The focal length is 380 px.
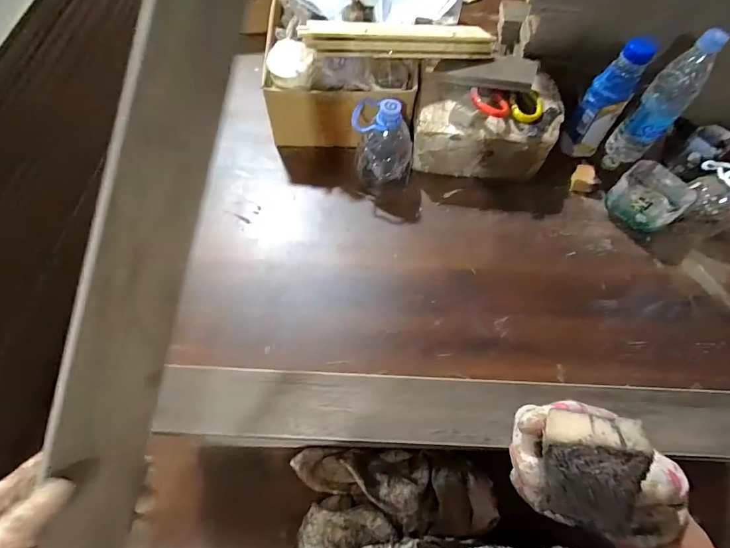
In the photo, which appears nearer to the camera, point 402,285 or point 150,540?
point 150,540

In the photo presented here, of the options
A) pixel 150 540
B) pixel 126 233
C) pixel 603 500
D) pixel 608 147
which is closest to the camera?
pixel 603 500

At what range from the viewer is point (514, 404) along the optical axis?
0.37 meters

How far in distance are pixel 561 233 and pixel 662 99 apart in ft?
0.87

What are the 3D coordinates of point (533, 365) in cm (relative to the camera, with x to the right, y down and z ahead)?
(23.4, 12.8, 53.4)

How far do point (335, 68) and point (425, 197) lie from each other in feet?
0.80

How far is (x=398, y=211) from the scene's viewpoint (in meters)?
0.64

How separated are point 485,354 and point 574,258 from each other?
221 millimetres

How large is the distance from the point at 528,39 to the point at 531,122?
0.598ft

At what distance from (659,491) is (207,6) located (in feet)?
1.38

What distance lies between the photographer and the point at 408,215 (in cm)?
63.7

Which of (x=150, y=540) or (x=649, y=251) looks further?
(x=649, y=251)

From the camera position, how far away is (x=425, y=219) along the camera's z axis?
640 millimetres

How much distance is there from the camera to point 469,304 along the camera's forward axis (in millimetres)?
570

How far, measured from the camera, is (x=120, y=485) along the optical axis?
28.1cm

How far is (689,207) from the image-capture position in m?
0.61

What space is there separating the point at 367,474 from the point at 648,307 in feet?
1.63

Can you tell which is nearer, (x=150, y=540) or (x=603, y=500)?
(x=603, y=500)

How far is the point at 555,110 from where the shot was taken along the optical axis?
2.035 feet

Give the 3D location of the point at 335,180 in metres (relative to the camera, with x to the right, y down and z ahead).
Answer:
(-0.067, -0.212, 0.879)

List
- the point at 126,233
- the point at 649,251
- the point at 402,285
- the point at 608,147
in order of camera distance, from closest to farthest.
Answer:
the point at 126,233 → the point at 402,285 → the point at 649,251 → the point at 608,147

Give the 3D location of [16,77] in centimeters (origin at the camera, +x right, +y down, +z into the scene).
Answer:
(-37.9, -21.2, 41.5)

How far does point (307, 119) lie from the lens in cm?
63.8
